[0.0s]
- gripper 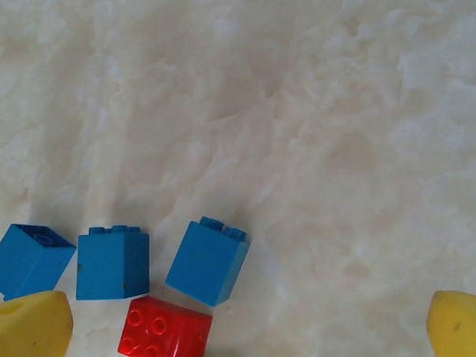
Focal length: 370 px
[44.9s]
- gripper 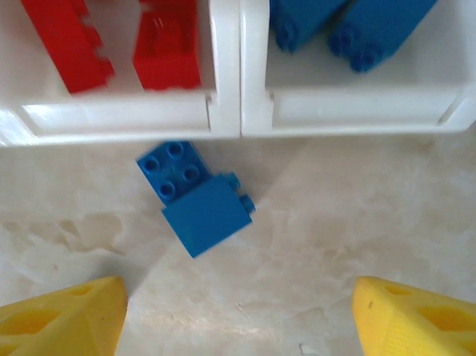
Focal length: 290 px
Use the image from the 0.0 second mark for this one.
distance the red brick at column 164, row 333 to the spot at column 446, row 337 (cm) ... 16.4
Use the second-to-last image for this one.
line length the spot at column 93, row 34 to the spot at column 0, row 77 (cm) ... 8.9
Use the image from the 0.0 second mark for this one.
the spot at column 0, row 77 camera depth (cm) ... 30.5
